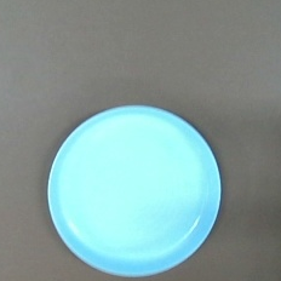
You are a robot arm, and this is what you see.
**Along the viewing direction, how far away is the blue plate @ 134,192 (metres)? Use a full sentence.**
The depth of the blue plate @ 134,192 is 0.518 metres.

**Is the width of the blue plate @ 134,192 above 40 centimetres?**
no

